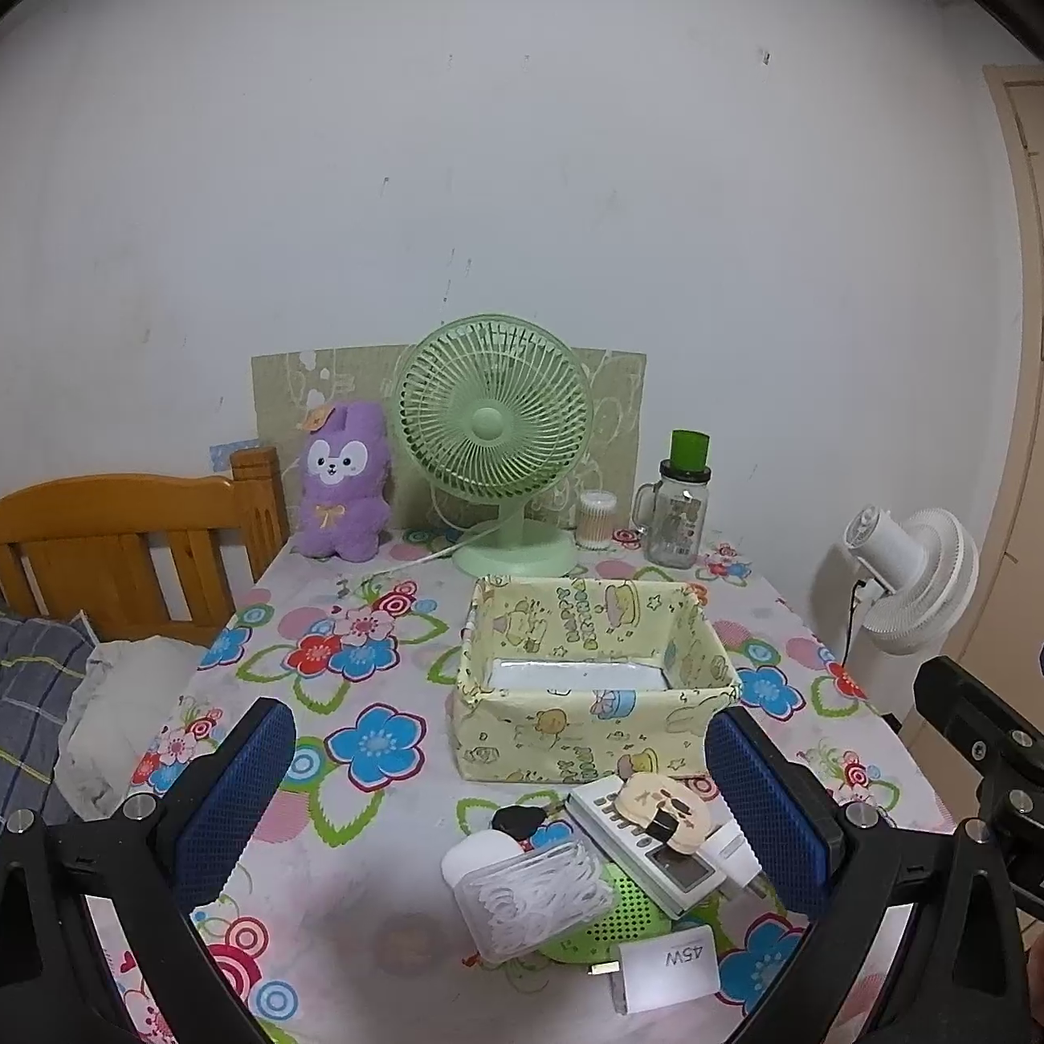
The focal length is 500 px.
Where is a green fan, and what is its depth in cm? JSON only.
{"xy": [490, 411], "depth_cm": 49.0}
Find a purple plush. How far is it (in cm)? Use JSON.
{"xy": [347, 454], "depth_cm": 65.2}
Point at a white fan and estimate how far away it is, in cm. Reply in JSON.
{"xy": [923, 563], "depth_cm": 64.2}
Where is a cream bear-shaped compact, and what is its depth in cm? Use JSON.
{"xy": [654, 802], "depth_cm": 30.0}
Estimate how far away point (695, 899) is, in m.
0.232
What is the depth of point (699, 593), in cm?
61.2
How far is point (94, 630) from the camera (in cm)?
79.7
